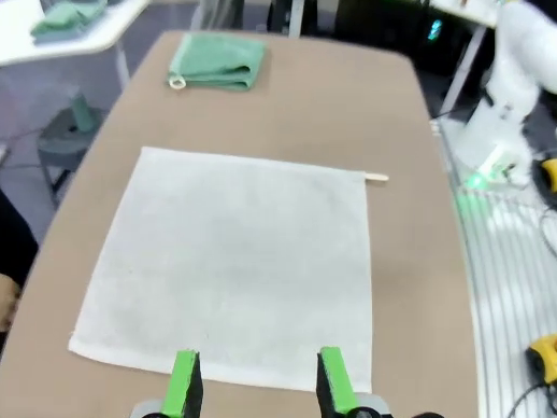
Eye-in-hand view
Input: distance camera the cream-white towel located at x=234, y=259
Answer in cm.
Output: 49.6 centimetres
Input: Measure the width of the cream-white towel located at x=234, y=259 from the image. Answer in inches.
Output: 13.9 inches
